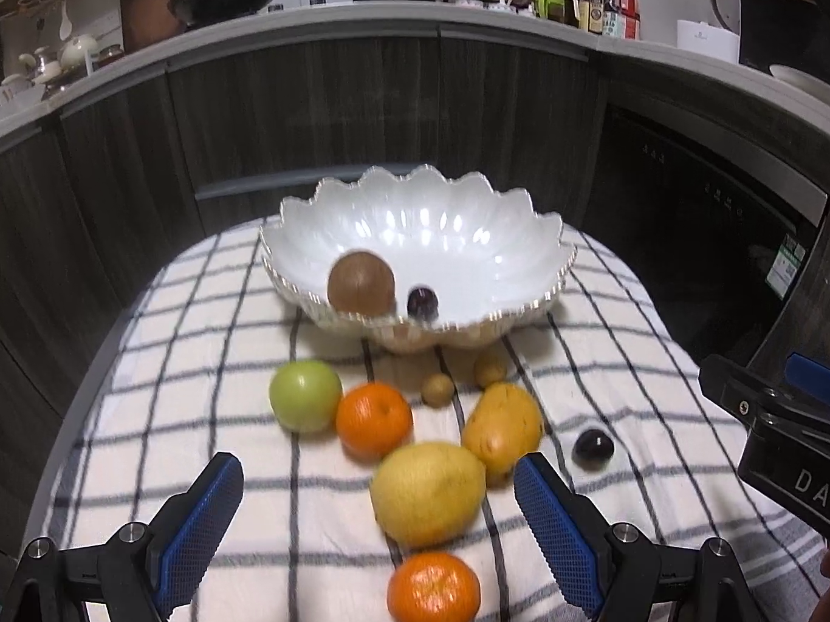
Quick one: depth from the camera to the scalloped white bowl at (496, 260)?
37.6 centimeters
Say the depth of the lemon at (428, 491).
16.6 centimeters
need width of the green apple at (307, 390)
4.6 centimeters
